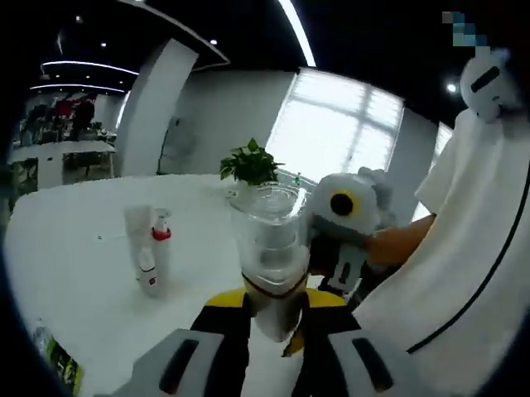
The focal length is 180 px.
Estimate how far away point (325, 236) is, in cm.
18.5
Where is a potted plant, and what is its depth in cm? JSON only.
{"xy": [252, 165], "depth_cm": 97.2}
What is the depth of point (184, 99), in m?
2.819
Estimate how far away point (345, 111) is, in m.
2.083
